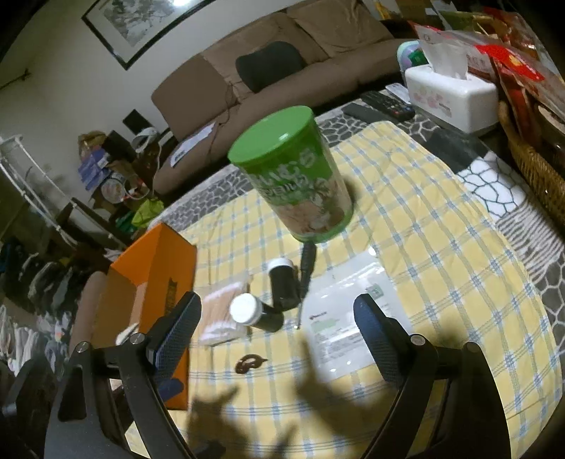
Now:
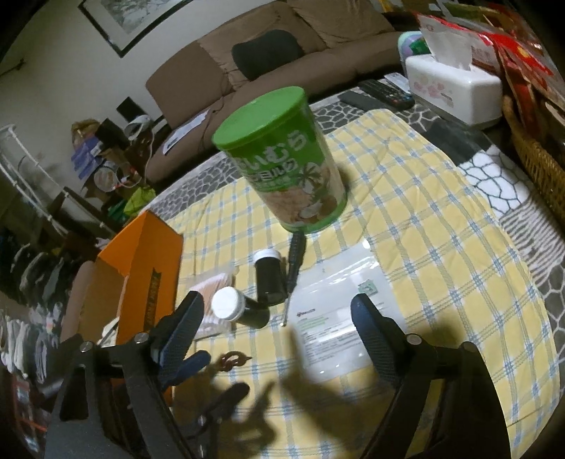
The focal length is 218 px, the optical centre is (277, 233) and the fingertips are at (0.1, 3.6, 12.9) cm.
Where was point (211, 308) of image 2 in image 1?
[229, 314]
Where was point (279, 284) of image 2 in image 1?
[292, 290]
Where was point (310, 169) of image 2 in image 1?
[319, 184]
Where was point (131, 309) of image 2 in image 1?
[149, 317]
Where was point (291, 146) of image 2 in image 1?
[302, 163]
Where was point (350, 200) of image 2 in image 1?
[356, 210]
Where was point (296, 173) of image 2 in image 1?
[307, 188]
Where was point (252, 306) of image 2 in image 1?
[268, 311]
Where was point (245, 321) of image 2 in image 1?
[261, 325]
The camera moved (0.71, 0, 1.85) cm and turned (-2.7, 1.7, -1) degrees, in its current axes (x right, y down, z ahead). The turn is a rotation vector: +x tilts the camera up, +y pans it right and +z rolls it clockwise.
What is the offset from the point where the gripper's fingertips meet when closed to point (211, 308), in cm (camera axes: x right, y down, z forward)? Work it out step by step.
In image 1: (229, 314)
Lens distortion: too large to triangulate
Depth by eye ≈ 22.9 cm
Right of the camera ≈ -7.5 cm
Down from the camera ≈ 8.5 cm
Offset = (right, down, depth) − fingertips = (-7.5, 8.5, 22.9) − (0.1, 3.6, 12.9) = (-7.6, 4.9, 10.0) cm
Between the fingers? no
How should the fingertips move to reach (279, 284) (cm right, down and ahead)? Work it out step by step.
In image 1: (292, 290)
Lens distortion: small
With the camera's turn undone = (292, 290) rotated by (2.7, -1.7, 1) degrees = (284, 279)
Shift in x = 284 − 279 = 5 px, too small to triangulate
Depth by eye ≈ 21.4 cm
Right of the camera = (x − centre x) × depth ÷ focal length = (279 − 277) × 21.4 ÷ 218 = 0.2 cm
Down from the camera = (y − centre y) × depth ÷ focal length = (284 − 233) × 21.4 ÷ 218 = 5.0 cm
Offset = (right, down, depth) − fingertips = (0.2, 5.0, 21.4) − (0.1, 3.6, 12.9) = (0.1, 1.4, 8.5) cm
Between the fingers? no
